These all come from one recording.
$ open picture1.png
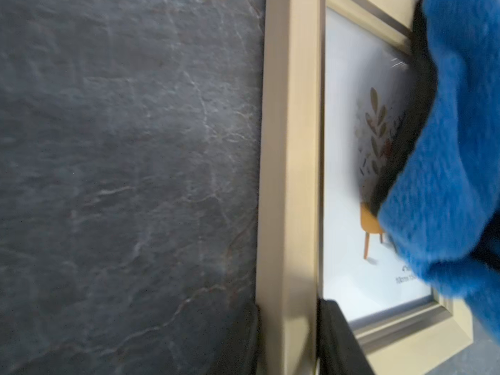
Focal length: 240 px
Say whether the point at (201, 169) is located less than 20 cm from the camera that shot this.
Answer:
yes
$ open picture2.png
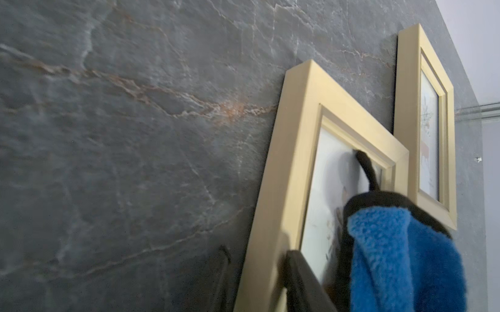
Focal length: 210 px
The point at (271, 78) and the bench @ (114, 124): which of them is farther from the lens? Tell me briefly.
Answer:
the point at (271, 78)
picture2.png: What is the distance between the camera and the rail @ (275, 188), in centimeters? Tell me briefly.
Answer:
Close to 11 cm.
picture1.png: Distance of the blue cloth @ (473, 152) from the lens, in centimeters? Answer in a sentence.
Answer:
Its depth is about 8 cm.
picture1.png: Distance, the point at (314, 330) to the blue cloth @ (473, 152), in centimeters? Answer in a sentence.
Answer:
It comes to 9 cm.
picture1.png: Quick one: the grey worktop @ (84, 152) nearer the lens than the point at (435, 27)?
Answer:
yes
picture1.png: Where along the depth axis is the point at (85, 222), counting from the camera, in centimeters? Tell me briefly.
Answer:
Close to 8 cm.
